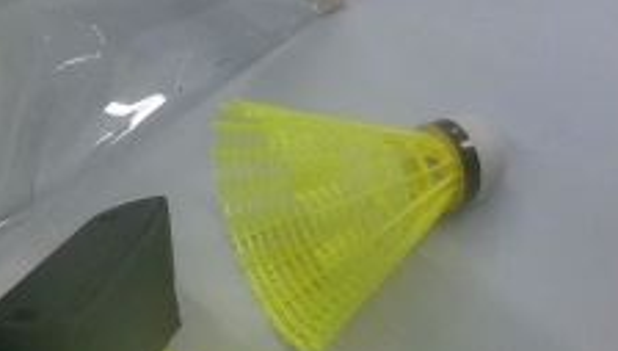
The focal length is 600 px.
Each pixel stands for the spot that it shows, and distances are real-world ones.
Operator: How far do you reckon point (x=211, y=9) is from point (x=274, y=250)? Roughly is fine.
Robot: Close to 118 millimetres.
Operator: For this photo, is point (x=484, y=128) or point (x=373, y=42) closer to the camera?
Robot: Point (x=484, y=128) is closer to the camera.
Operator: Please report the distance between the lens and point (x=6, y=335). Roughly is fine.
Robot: The camera is 64 millimetres from point (x=6, y=335).
